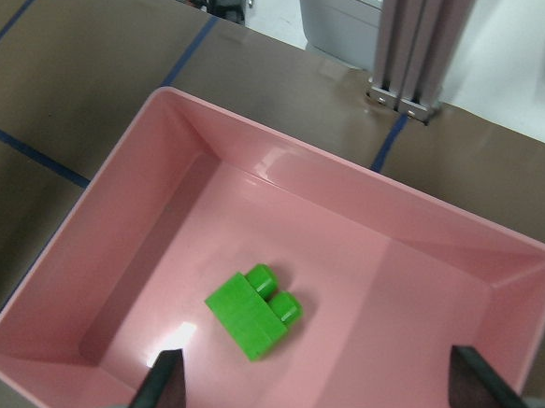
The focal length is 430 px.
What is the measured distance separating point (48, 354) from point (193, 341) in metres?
0.117

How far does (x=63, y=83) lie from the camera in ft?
1.592

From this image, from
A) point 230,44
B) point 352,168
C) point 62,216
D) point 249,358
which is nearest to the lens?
point 352,168

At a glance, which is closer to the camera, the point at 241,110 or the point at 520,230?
the point at 520,230

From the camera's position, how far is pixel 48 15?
20.35 inches

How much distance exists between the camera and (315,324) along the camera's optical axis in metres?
0.373

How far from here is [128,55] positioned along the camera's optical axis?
48.2 cm

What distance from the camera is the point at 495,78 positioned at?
0.503 metres

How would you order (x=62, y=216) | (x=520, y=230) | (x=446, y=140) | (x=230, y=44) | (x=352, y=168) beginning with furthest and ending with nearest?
(x=230, y=44)
(x=62, y=216)
(x=446, y=140)
(x=520, y=230)
(x=352, y=168)

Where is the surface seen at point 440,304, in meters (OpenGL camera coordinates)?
(0.141, -0.085, -0.363)

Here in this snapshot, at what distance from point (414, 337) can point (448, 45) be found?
23.4cm

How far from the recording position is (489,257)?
0.322m

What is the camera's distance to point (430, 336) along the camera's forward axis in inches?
14.04

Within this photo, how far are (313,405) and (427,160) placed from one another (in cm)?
23.8

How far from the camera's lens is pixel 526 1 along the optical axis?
20.92 inches

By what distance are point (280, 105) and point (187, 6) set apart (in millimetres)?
170

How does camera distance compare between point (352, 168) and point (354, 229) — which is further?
point (354, 229)

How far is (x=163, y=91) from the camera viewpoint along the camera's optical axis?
0.355 meters

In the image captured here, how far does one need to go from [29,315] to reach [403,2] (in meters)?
0.366

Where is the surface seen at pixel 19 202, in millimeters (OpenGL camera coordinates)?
(-259, 2, -449)

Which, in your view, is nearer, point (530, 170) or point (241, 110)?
point (530, 170)

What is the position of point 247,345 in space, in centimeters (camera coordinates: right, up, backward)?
(-2.0, -11.2, -34.6)

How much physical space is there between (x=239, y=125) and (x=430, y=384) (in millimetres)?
256
